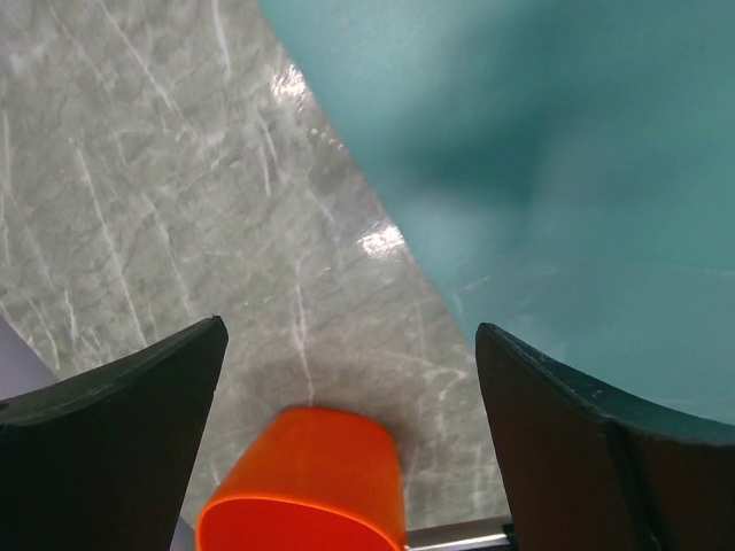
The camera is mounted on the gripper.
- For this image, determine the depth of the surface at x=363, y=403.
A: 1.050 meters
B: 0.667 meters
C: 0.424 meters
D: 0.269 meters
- D
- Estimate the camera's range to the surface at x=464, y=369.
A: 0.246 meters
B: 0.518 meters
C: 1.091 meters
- A
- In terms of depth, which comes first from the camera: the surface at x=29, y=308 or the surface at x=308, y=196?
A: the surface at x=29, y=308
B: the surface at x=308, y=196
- B
